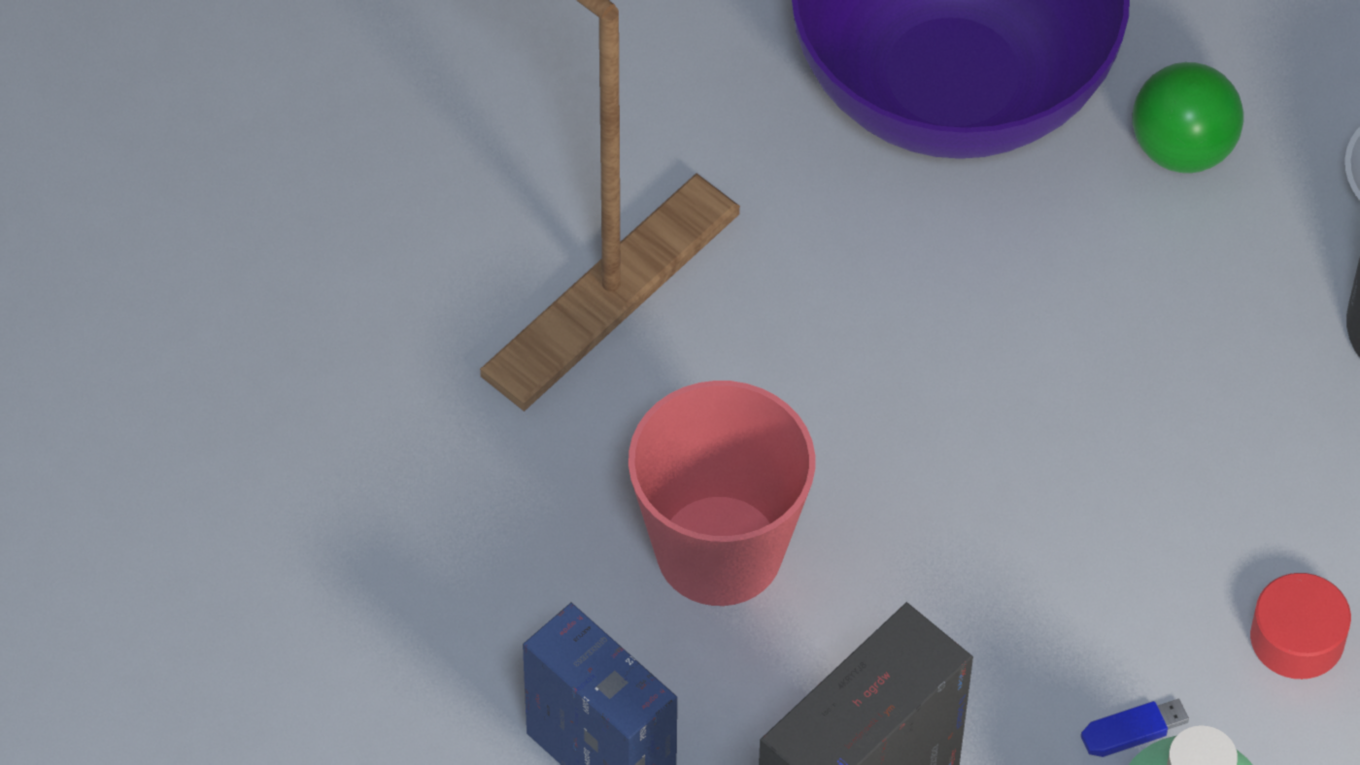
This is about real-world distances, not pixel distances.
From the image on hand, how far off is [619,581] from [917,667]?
10.13 inches

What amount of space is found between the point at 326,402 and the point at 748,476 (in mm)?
218

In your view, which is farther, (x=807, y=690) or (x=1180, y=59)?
(x=1180, y=59)

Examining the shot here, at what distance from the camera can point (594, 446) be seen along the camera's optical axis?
7.723ft

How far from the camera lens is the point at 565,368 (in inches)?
93.28

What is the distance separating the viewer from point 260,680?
2285 millimetres

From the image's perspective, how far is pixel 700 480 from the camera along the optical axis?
91.44 inches

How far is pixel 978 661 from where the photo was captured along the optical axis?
2293 millimetres

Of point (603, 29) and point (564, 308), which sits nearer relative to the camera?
point (603, 29)

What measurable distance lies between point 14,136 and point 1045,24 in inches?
21.16

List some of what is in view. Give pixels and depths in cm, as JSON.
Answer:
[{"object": "cylinder", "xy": [1300, 625], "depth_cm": 227.5}, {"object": "ball", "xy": [1187, 117], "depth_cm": 239.7}]

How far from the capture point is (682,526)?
7.631ft

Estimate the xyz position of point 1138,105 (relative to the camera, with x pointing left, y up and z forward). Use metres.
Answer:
(-0.233, 0.141, 2.416)

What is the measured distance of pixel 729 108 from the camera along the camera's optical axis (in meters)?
2.460

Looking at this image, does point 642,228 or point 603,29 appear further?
point 642,228

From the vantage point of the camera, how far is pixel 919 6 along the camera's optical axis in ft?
8.159

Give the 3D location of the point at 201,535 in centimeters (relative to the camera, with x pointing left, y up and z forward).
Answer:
(23.4, -7.5, 232.6)

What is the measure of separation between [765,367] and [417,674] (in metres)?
0.243
